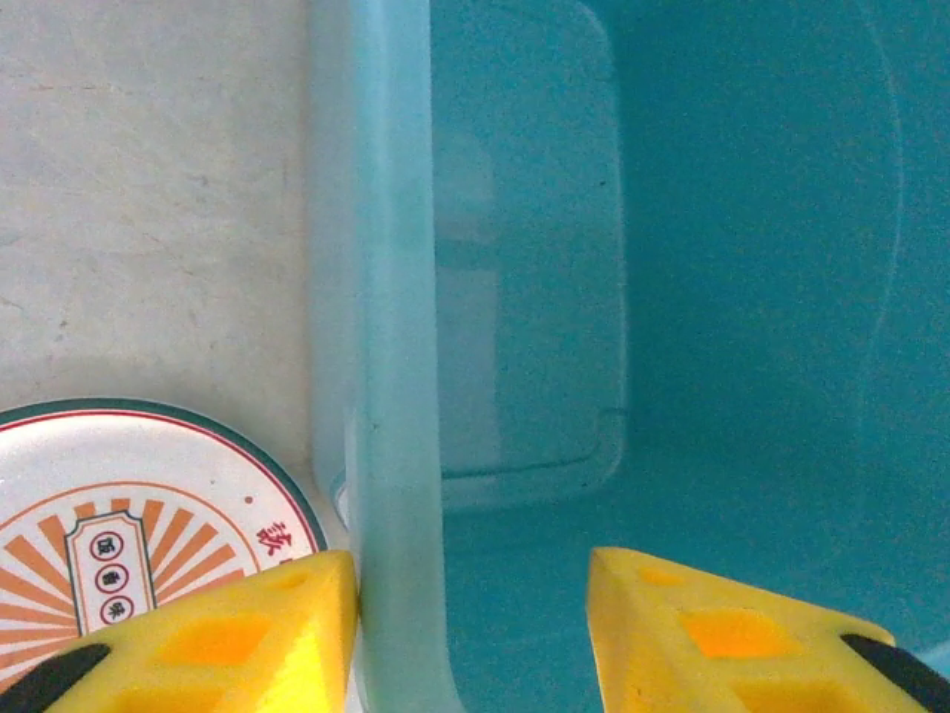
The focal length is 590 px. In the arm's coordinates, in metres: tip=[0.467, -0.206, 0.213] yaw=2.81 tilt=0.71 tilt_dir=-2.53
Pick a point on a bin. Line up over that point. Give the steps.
Bin: at (631, 259)
Going straight down, the gripper lands at: (286, 480)
Gap right in the image ≈ 0.185 m
Gap up in the image ≈ 0.114 m
Image right, in the arm's axes = (cos(yaw), sin(yaw)) = (cos(2.81), sin(2.81)) = (-0.946, 0.326)
Image up, in the arm's axes = (-sin(yaw), cos(yaw)) = (-0.326, -0.946)
Move = gap right * image right + gap up * image up = 0.185 * (-0.946, 0.326) + 0.114 * (-0.326, -0.946) = (-0.212, -0.048) m
Target = tip + move = (0.467, -0.206) + (-0.212, -0.048) = (0.255, -0.254) m
Length of the move = sqrt((-0.212)^2 + (-0.048)^2) = 0.217 m
Lined up to begin with (within 0.02 m)? 0.217 >= 0.02, so no
